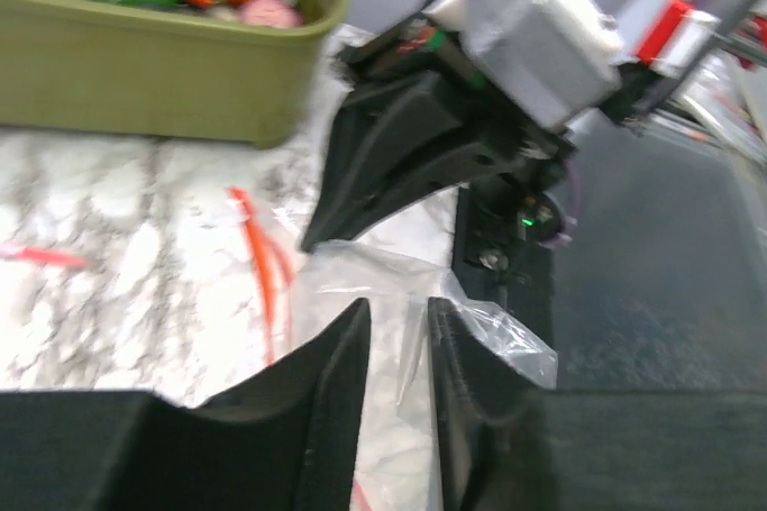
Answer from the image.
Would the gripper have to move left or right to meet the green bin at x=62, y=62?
left
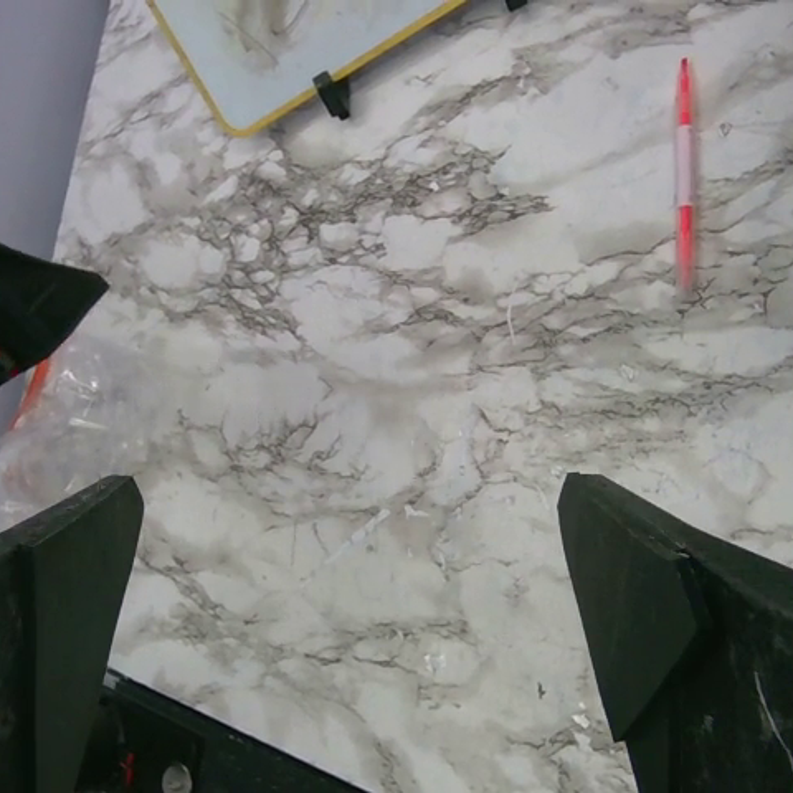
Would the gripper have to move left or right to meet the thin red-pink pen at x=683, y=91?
right
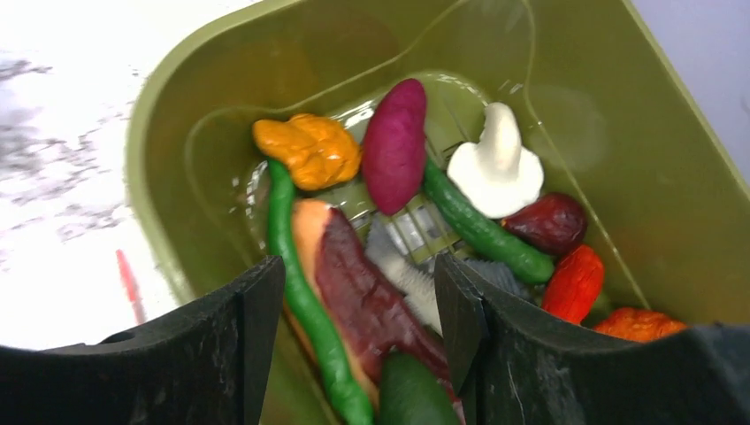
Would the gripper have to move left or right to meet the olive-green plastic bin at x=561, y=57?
right
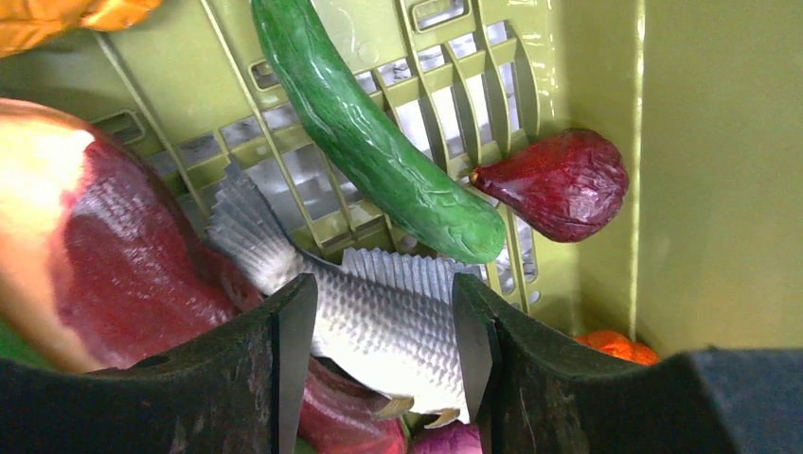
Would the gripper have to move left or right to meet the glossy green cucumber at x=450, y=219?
right
